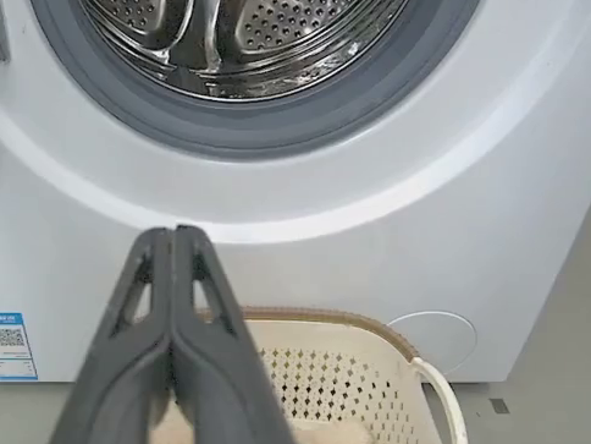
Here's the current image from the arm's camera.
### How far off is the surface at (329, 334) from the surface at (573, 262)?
19.9 inches

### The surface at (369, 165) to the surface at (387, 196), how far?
1.3 inches

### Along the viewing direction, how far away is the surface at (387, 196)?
21.6 inches

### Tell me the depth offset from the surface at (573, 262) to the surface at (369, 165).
-16.3 inches

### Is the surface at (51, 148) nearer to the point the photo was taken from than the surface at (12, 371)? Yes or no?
yes

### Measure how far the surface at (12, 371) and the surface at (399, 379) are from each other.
16.0 inches

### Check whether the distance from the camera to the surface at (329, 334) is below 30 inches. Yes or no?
yes

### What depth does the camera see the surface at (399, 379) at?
23.1 inches

